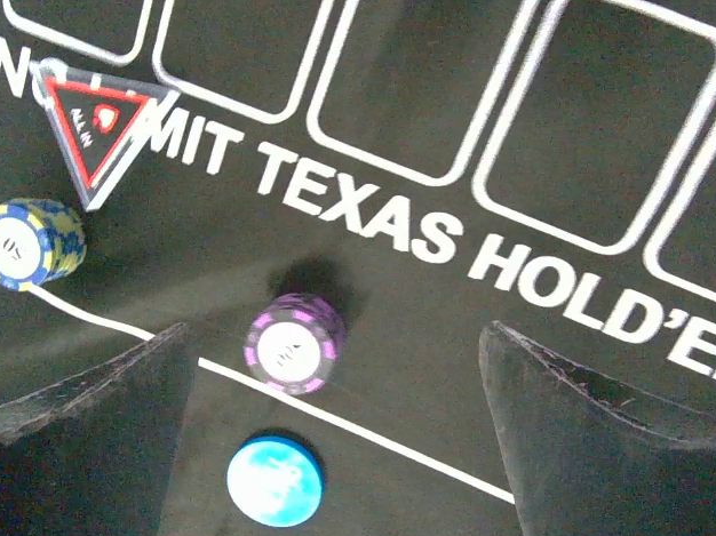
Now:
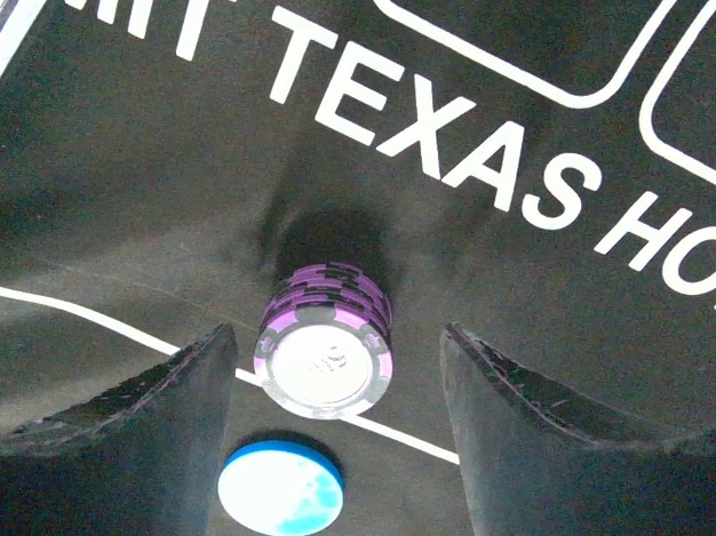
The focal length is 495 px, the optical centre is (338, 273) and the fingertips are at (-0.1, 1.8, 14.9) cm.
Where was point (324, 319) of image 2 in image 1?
[286, 318]
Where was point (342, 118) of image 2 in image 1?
[301, 200]
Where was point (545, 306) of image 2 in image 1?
[446, 317]
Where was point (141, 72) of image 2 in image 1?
[188, 183]
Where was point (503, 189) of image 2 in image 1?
[398, 237]
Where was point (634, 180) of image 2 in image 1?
[482, 227]
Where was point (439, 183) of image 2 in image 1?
[361, 236]
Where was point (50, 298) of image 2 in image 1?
[127, 325]
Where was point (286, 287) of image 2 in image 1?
[270, 306]
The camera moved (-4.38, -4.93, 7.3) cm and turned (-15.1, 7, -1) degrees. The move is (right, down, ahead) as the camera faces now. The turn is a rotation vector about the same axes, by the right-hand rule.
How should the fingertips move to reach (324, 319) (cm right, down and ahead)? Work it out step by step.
Match in image 1: (286, 318)
Lens distortion: small
With the camera's turn undone = (286, 318) rotated by (15.1, -7, 1) degrees = (223, 184)
Parallax in y = 184 − 319 = -135 px
Pixels from centre = 184 − 273 = -89 px
Depth = (focal length × move down − pixels from centre × move ahead) / parallax = (495 × (-4.93) − (-89) × 7.3) / (-135) = (-2440.35 − (-649.7)) / (-135) = -1790.65 / (-135) = 13.3 cm
Right of the camera = (x − centre x) × depth / focal length = (324 − 338) × 13.3 / 495 = -0.4 cm
Down from the camera = (y − centre y) × depth / focal length = (319 − 273) × 13.3 / 495 = 1.2 cm
Offset = (right, down, depth) − fingertips = (-0.4, 1.2, 13.3) − (-0.1, 1.8, 14.9) = (-0.3, -0.6, -1.6) cm
Is that point where the fingertips would close? maybe
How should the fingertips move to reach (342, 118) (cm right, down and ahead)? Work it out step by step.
Match in image 1: (301, 200)
Lens distortion: small
With the camera's turn undone = (301, 200) rotated by (15.1, -7, 1) degrees = (236, 54)
Parallax in x = 236 − 342 = -106 px
Pixels from centre = 236 − 338 = -102 px
Depth = (focal length × move right − pixels from centre × move ahead) / parallax = (495 × (-4.38) − (-102) × 7.3) / (-106) = (-2168.1 − (-744.6)) / (-106) = -1423.5 / (-106) = 13.4 cm
Right of the camera = (x − centre x) × depth / focal length = (342 − 338) × 13.4 / 495 = 0.1 cm
Down from the camera = (y − centre y) × depth / focal length = (118 − 273) × 13.4 / 495 = -4.2 cm
Offset = (right, down, depth) − fingertips = (0.1, -4.2, 13.4) − (-0.1, 1.8, 14.9) = (0.2, -6.0, -1.5) cm
Is that point where the fingertips would close? no
